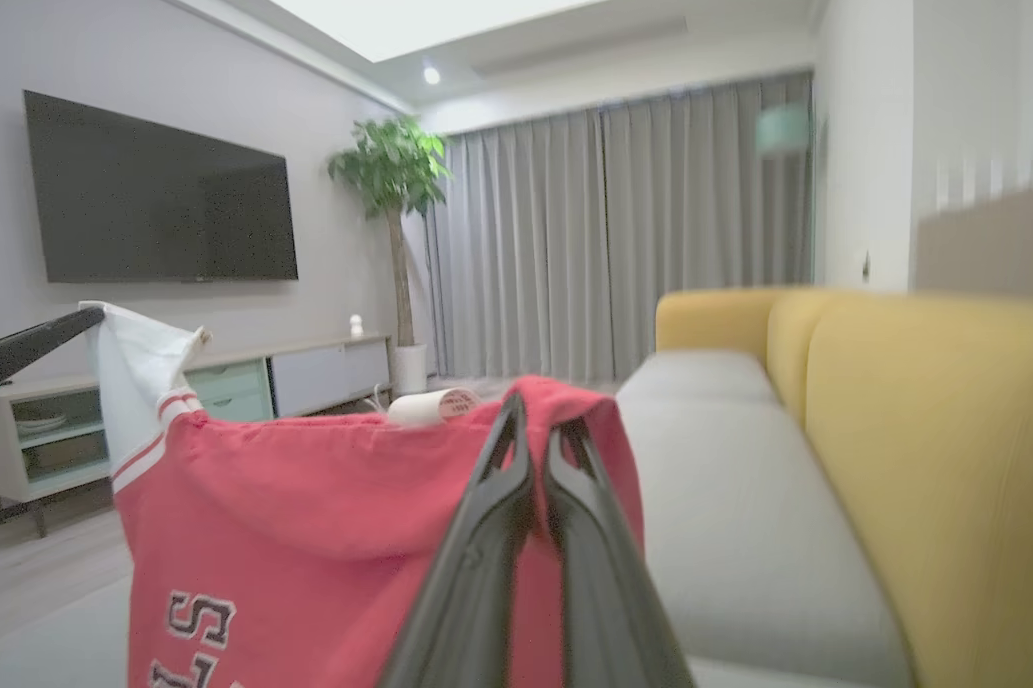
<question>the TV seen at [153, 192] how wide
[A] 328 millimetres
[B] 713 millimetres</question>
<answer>B</answer>
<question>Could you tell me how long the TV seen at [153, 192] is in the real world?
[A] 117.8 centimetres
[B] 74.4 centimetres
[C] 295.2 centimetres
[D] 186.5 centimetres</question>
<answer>A</answer>
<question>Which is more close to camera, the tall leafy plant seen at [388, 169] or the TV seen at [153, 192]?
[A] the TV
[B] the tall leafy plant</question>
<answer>A</answer>
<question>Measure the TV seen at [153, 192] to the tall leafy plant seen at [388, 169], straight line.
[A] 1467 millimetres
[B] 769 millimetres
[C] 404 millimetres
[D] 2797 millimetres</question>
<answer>A</answer>
